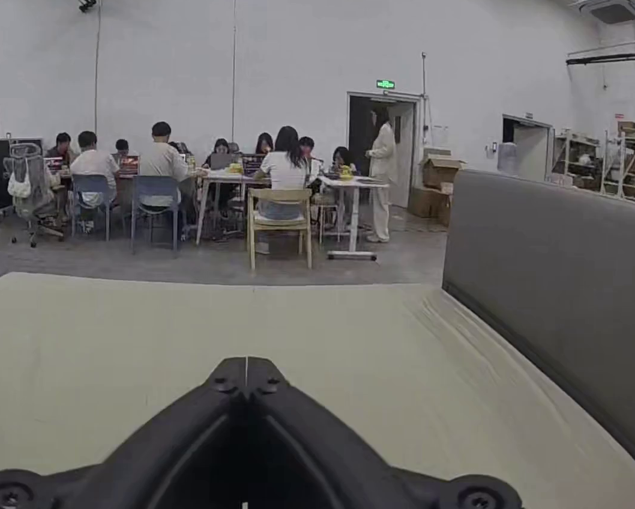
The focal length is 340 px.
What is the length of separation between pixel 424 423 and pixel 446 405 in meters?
0.092

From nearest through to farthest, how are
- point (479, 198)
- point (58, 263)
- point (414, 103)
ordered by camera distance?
point (479, 198) < point (58, 263) < point (414, 103)

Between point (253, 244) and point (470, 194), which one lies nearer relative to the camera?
point (470, 194)

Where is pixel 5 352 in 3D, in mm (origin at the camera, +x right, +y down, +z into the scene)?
(-852, 316, 662)

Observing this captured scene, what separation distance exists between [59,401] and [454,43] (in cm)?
790.0

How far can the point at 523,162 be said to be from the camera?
7500mm

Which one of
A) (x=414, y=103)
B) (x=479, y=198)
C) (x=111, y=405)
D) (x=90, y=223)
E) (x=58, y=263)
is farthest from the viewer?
(x=414, y=103)

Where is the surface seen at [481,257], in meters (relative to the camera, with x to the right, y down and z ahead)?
(0.620, 0.024, 1.211)

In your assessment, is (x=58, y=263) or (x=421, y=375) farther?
(x=58, y=263)

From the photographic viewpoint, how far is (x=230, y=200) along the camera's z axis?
4.702 m

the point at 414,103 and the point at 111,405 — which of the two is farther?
the point at 414,103

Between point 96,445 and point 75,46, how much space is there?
6.974m

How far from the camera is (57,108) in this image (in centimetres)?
466.3

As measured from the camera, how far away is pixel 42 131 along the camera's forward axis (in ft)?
15.457

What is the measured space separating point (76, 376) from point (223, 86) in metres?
5.744

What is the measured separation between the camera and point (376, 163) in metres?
3.877

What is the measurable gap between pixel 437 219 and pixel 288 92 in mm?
3443

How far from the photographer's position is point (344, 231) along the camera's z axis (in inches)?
168.14

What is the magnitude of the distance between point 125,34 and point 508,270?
21.849 feet

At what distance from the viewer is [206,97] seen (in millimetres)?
5285

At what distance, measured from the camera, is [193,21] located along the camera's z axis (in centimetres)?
480.1

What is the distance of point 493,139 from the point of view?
6742 mm

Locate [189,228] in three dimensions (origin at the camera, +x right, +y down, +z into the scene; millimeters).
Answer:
(-1424, -276, 3614)
